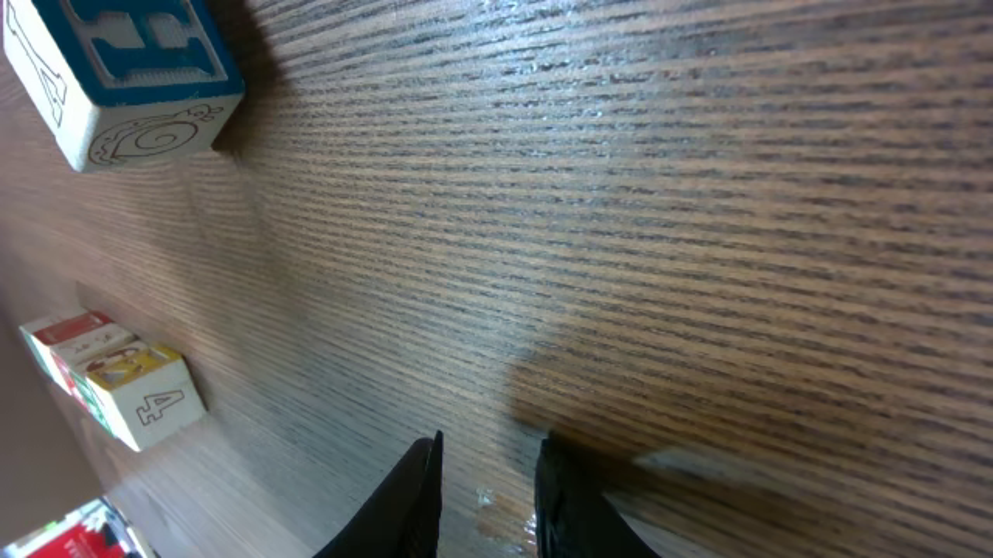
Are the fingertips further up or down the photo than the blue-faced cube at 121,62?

The fingertips are further down in the photo.

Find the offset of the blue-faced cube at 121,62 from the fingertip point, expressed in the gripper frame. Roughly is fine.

69 mm left, 69 mm up and 28 mm forward from the fingertips.

